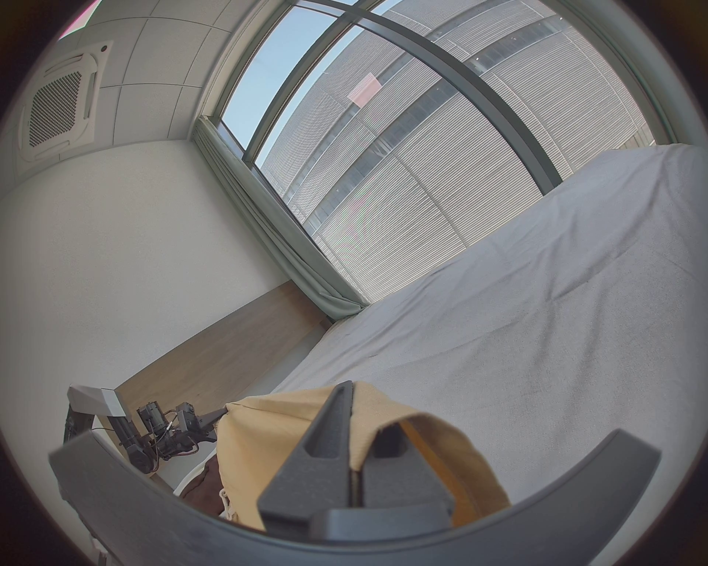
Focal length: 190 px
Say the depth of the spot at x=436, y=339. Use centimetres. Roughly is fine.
41

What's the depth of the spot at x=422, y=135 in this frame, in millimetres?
839

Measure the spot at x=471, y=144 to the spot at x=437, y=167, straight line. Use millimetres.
228

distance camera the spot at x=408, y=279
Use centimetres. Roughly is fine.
116

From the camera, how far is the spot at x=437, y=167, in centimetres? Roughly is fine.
88

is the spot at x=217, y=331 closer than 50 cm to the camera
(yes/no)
no

